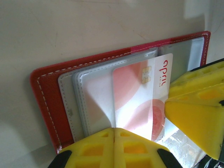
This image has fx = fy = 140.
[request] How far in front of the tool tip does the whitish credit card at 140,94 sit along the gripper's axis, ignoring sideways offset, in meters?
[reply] It's 0.013 meters.
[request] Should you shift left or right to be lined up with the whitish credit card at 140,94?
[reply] Going by the photo, right.
